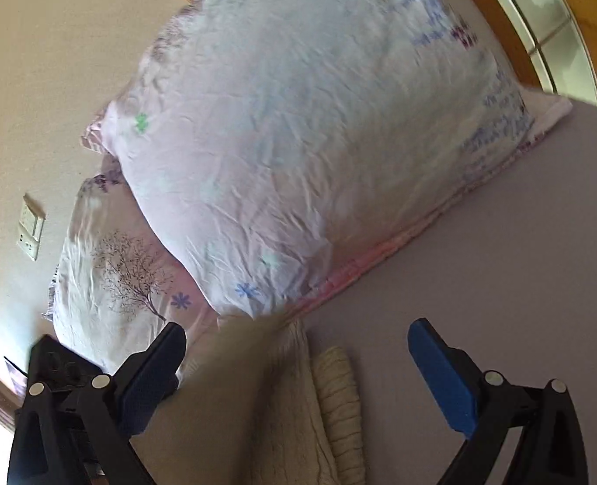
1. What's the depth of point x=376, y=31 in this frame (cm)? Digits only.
13.8
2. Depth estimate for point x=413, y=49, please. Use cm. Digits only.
14.1
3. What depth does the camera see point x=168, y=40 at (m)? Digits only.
0.184
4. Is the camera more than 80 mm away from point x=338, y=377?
yes
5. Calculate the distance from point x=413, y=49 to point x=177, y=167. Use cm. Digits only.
21.0
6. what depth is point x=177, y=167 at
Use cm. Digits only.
21.0
